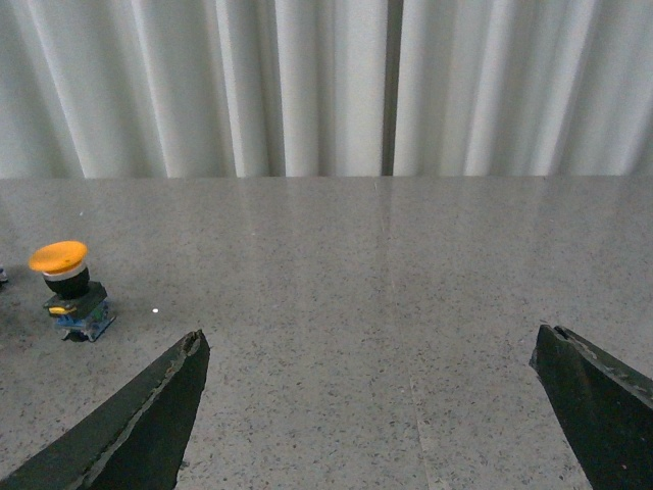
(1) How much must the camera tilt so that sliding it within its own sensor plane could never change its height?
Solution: ~60°.
